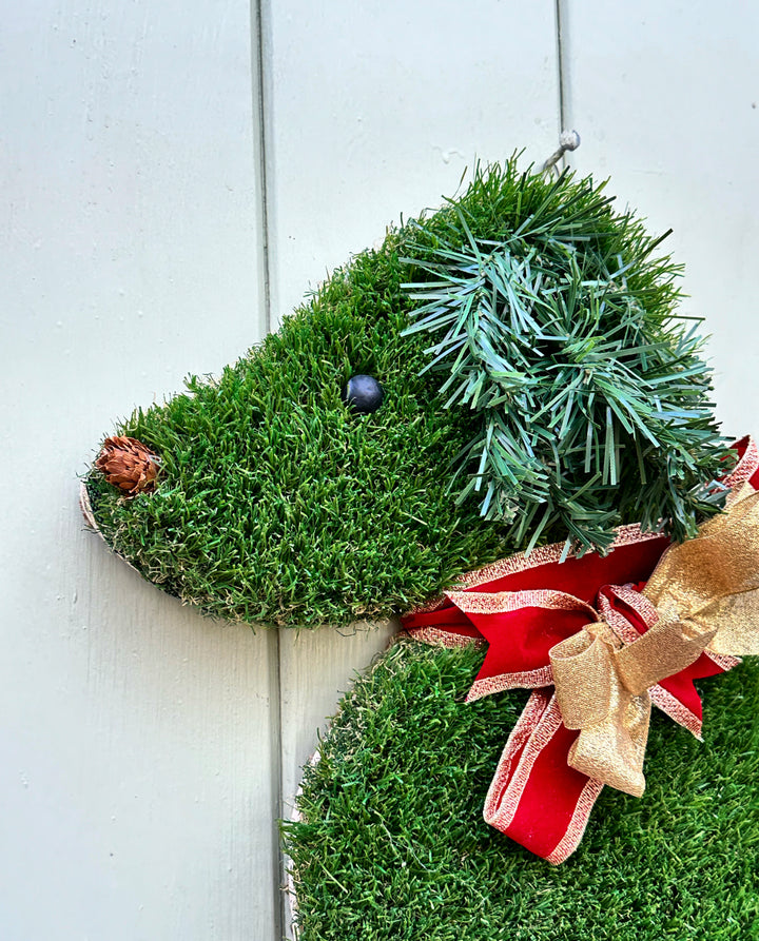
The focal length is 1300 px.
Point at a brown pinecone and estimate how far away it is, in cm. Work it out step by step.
Position in the image: (128, 465)
Endpoints: (102, 446), (154, 485)
Span in pixels = √((154 − 102)² + (485 − 446)²) = 65 px
Physical span ≈ 3.7 cm
Distance = focal length × physical span / span in pixels = 1300 × 3.7 / 65 = 74.0 cm
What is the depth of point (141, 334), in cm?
81.0
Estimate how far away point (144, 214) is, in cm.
81.5
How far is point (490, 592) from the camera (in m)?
0.804
